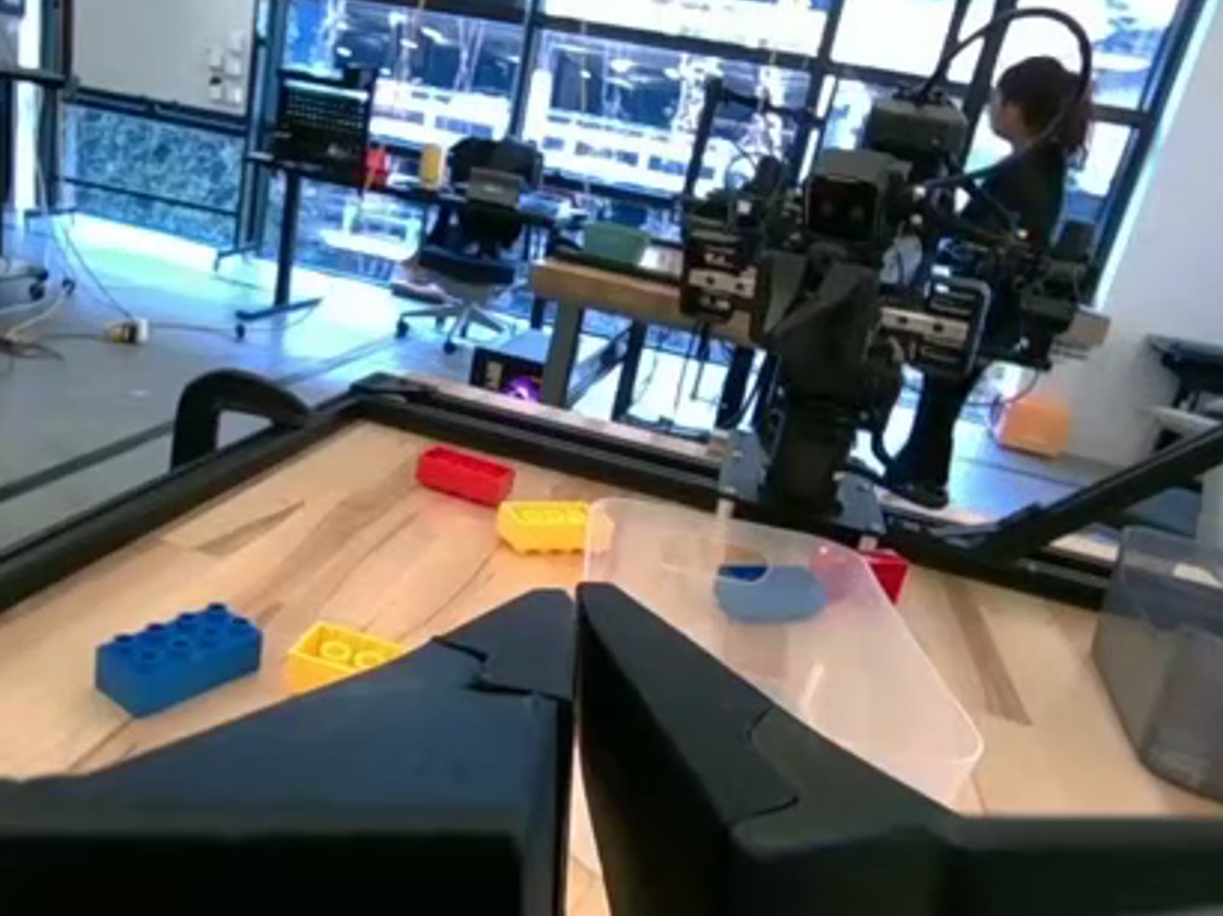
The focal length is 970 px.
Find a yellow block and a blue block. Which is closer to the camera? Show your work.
Yellow block: pixel (541, 526), depth ≈ 62.8 cm
Blue block: pixel (189, 654), depth ≈ 41.3 cm
Comparison: 41.3 < 62.8
Answer: blue block
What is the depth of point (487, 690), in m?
0.08
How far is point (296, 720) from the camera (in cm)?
6.1
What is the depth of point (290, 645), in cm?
46.9
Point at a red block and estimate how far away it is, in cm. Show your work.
Position in the image: (454, 469)
Edge pixels: (419, 460), (509, 491)
Size in pixels = √((509 - 419)² + (491 - 460)²) = 95 px
Real size ≈ 7.1 cm
Depth = focal length × real size / size in pixels = 970 × 7.1 / 95 = 72.5 cm
